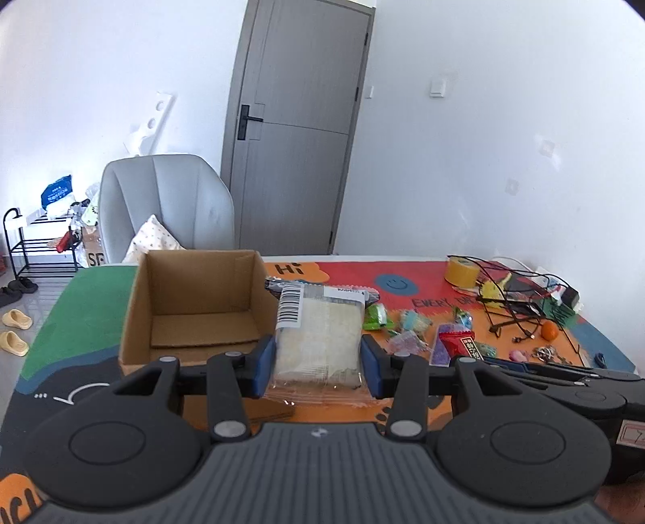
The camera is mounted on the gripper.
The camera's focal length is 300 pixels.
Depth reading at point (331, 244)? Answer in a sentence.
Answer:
Looking through the camera, point (331, 244) is about 227.1cm away.
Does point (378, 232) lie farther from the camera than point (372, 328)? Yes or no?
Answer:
Yes
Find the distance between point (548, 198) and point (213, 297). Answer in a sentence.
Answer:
A string stretched from point (548, 198) to point (213, 297) would measure 95.4cm.
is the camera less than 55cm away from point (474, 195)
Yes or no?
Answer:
No
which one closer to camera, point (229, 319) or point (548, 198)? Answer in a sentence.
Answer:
Comparing point (229, 319) and point (548, 198), the smaller distance from the camera belongs to point (229, 319).
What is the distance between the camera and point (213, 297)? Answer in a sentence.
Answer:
The range from the camera to point (213, 297) is 38.8cm.
